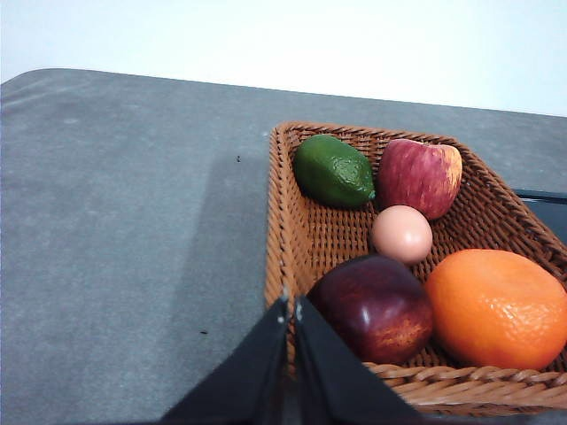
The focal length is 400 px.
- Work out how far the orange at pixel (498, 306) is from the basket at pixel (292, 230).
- 124 millimetres.
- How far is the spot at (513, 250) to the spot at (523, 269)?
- 76 millimetres.
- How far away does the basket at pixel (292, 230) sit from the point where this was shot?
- 260 millimetres.
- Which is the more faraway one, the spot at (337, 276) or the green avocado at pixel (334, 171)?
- The green avocado at pixel (334, 171).
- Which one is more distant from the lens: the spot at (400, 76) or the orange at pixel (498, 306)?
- The spot at (400, 76).
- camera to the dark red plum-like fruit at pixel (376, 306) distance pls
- 198 millimetres.
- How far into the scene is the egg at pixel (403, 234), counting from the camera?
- 287 millimetres.
